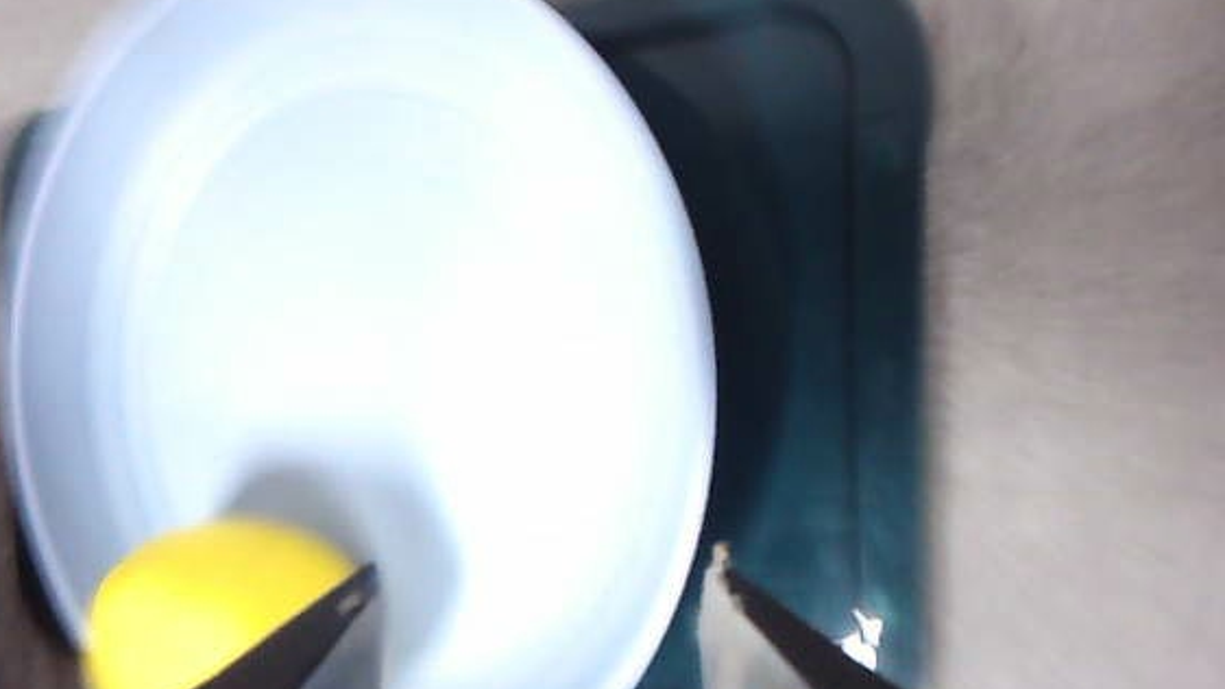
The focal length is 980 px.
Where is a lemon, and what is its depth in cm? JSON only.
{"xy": [201, 594], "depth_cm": 20.3}
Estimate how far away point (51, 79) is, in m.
0.291
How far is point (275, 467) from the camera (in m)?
0.253
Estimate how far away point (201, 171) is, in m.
0.244
